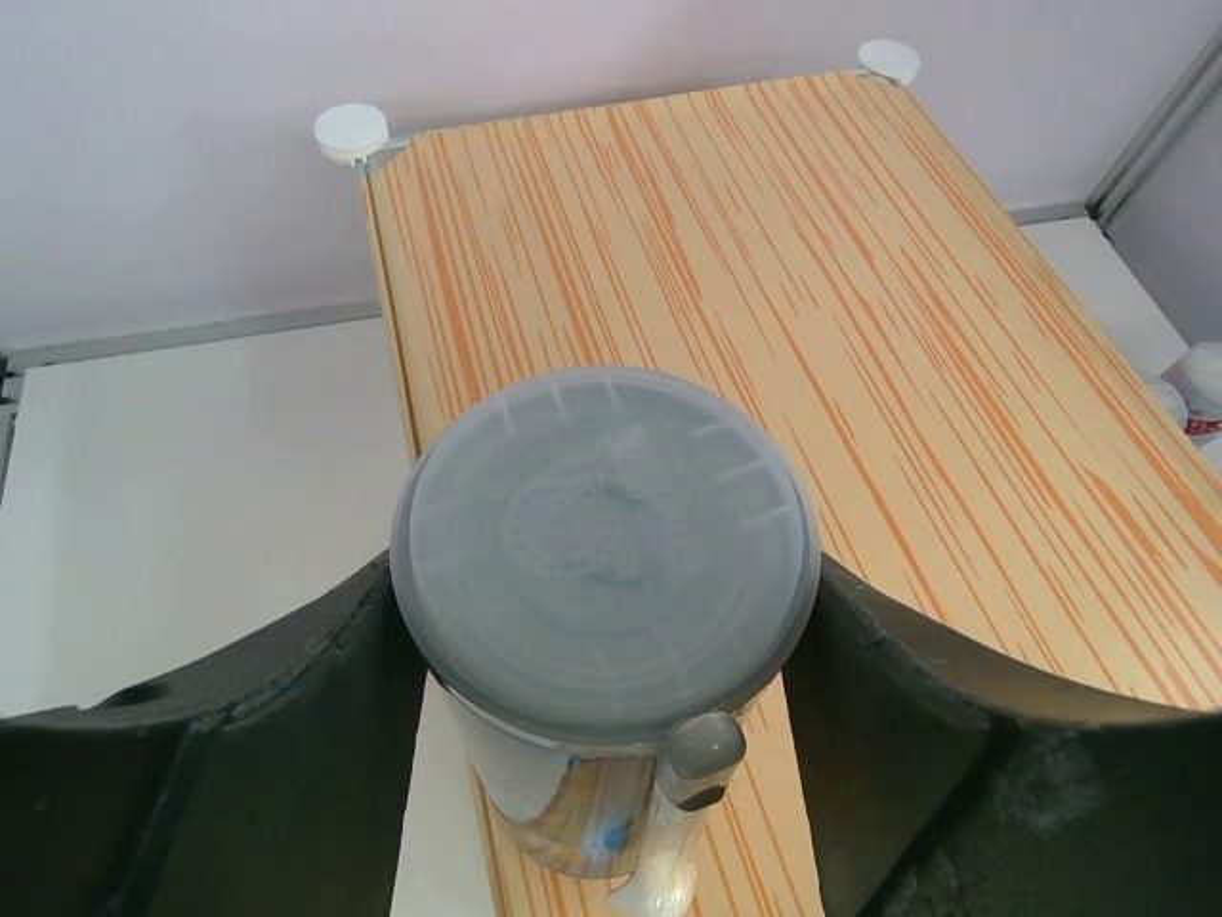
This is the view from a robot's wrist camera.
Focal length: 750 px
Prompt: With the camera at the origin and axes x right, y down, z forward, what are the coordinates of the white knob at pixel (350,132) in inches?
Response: (-5.2, -6.3, 14.3)

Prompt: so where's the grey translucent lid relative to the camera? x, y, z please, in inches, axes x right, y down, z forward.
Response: (-0.1, 0.5, 4.3)

